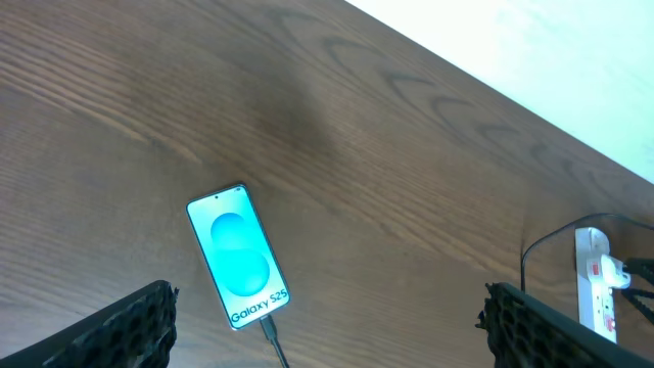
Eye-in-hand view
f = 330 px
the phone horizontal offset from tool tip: Left: 0.106 m.
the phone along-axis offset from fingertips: 0.229 m.
